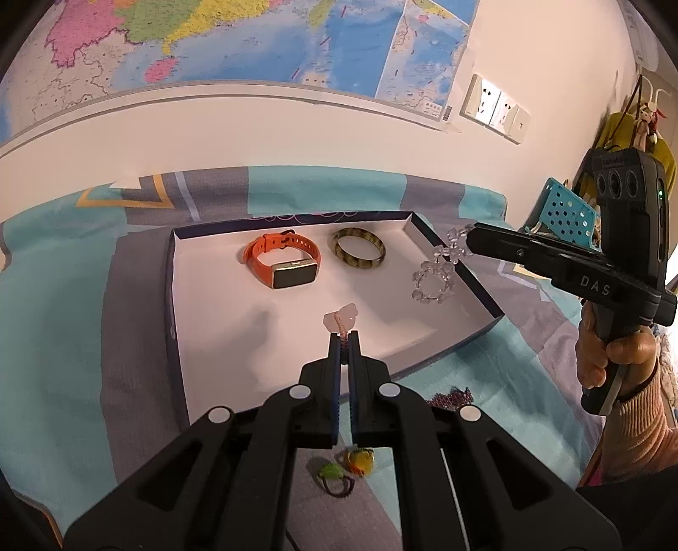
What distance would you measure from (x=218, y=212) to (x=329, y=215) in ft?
0.479

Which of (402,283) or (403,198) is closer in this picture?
(402,283)

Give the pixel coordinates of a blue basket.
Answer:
[563,212]

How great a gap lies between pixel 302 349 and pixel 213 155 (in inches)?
9.89

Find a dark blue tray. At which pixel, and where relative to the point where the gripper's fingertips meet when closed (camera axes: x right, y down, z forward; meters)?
(172, 296), offset (-0.130, -0.017, 0.039)

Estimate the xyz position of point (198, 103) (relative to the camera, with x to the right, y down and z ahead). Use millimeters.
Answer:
(-161, -192, 215)

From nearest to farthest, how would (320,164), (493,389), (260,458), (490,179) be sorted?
(260,458), (493,389), (320,164), (490,179)

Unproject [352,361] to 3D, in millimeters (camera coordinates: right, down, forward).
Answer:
(4, 34, 97)

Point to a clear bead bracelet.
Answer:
(434, 285)

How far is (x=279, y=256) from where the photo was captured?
0.847 ft

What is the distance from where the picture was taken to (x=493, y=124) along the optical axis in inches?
15.56

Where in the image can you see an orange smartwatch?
[282, 262]

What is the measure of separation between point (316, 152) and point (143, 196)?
0.774 ft

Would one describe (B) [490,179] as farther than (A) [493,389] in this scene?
Yes

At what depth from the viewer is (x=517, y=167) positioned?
0.533 metres

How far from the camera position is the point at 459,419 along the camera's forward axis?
0.062 m

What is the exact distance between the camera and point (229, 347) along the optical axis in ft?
0.577

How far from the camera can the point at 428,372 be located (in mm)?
205

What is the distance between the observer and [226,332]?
184mm

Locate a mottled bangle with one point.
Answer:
(358, 253)

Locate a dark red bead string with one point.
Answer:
(451, 397)

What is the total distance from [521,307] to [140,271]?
465 mm

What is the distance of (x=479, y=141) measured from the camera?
16.71 inches
